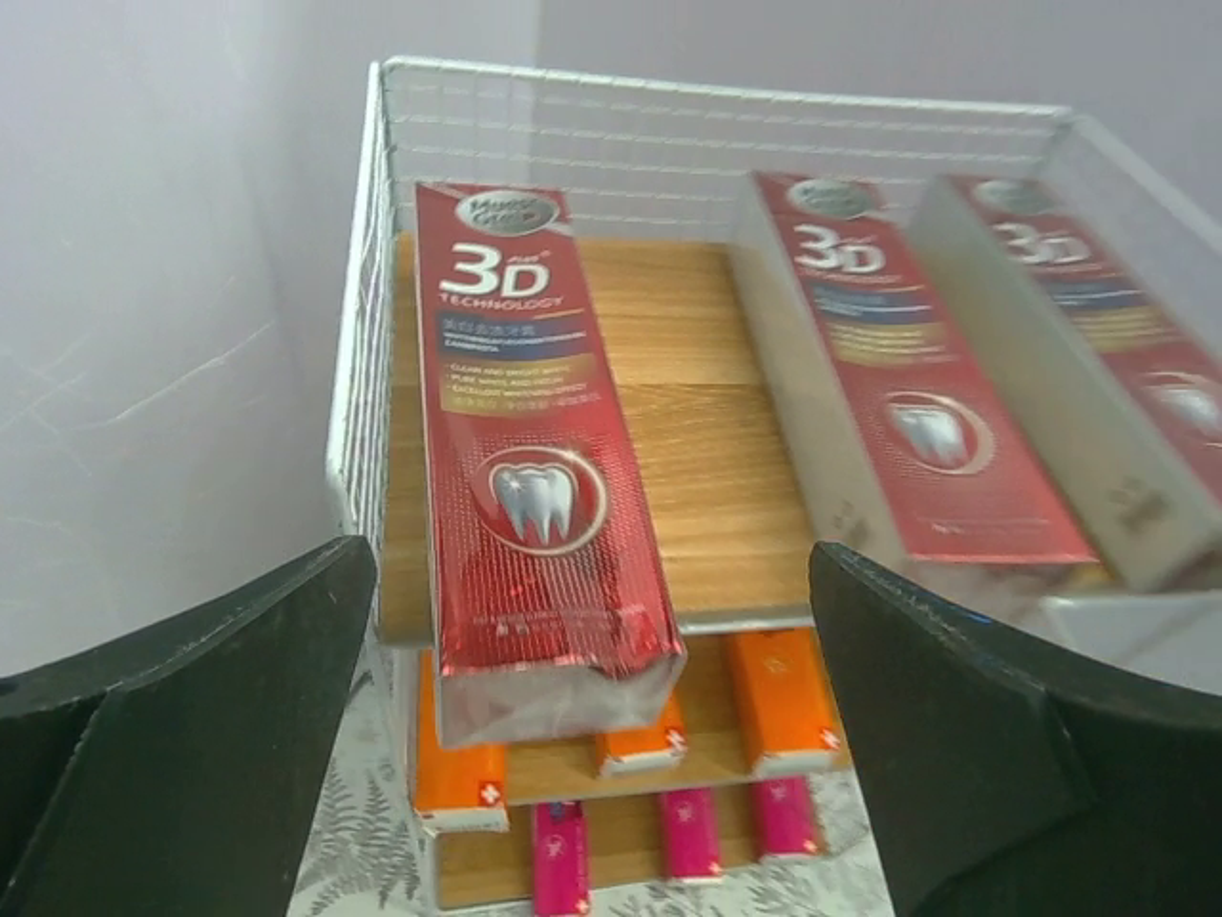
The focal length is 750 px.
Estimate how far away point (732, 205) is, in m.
0.33
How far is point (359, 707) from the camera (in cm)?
60.1
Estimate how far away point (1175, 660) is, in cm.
30.0
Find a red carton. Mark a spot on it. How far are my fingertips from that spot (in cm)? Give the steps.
Where the fingertips would meet: pixel (589, 556), depth: about 14.9 cm
Red carton: pixel (554, 619), depth: about 16.4 cm
Ahead = object depth - fingertip depth = 16.4 - 14.9 = 1.5 cm
Right of the fingertips: about -0.8 cm
Down from the fingertips: about 1.6 cm
Distance = sqrt(ahead^2 + right^2 + down^2) = sqrt(1.5^2 + (-0.8)^2 + 1.6^2) = 2.3 cm
